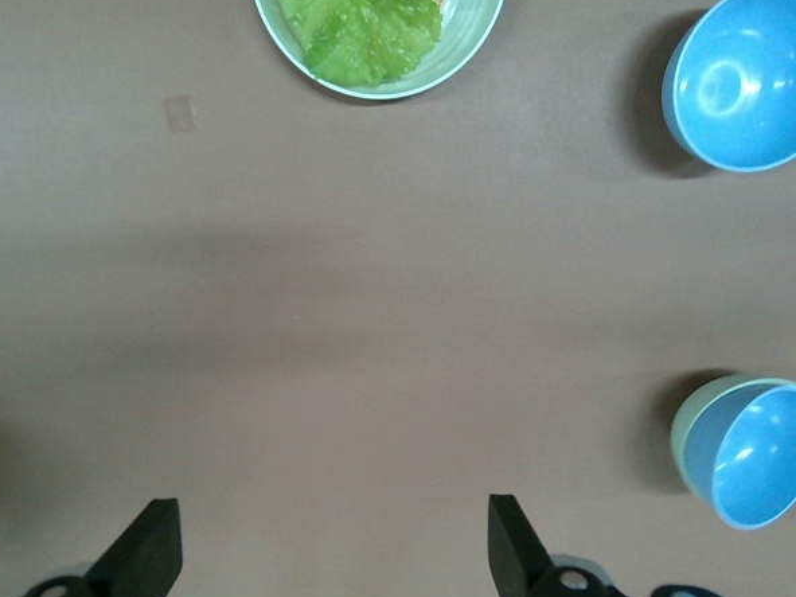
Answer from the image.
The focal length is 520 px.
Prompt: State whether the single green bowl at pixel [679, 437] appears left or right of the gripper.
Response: It's right for the single green bowl at pixel [679, 437].

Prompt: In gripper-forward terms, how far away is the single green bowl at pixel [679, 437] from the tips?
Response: That'd be 31.4 centimetres.

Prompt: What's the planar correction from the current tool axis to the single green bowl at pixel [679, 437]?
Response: The sideways and vertical offset from the gripper's axis to the single green bowl at pixel [679, 437] is 30.0 centimetres right and 8.6 centimetres down.

